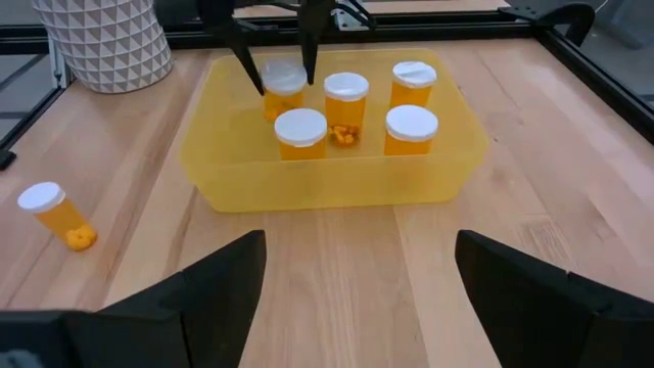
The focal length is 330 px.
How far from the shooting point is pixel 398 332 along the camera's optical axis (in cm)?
23.0

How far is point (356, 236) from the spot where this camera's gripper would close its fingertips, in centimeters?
17.8

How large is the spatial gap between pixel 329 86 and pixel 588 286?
28.6 centimetres

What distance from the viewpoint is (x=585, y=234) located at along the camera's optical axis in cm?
28.2

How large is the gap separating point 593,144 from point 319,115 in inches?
12.24

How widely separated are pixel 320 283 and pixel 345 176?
0.09 m

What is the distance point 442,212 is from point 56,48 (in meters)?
0.55

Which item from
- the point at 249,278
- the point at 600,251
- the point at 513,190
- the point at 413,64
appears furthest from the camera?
the point at 413,64

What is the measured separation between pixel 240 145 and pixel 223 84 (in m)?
0.07

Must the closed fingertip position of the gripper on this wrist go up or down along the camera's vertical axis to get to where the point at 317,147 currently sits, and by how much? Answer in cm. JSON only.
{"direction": "up", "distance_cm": 5.0}

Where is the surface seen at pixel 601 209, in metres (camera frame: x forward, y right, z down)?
(0.301, 0.251, 0.022)

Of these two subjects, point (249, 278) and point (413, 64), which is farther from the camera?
point (413, 64)

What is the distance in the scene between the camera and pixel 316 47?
31.3 cm

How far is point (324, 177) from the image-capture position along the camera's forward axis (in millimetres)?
268

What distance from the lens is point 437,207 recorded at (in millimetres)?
305

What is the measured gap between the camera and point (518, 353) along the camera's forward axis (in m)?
0.08

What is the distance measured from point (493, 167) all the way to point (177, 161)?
0.33 m

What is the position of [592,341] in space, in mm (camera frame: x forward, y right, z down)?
(57, 46, 27)

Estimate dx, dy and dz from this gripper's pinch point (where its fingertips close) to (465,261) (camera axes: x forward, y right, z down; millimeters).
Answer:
(-9, 31, 4)

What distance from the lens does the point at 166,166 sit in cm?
34.8

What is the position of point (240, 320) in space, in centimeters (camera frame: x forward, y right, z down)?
(8.4, -2.2, 3.4)

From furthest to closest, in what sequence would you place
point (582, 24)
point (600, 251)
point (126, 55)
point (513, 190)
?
point (582, 24) > point (126, 55) > point (513, 190) > point (600, 251)

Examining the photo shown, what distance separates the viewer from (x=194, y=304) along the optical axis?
6.2cm

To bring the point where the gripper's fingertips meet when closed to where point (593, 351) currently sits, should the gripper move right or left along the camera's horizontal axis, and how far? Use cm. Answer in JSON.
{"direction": "right", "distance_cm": 3.6}

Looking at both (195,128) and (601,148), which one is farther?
(601,148)

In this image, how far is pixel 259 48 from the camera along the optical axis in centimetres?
53.2

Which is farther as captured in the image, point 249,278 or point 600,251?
point 600,251
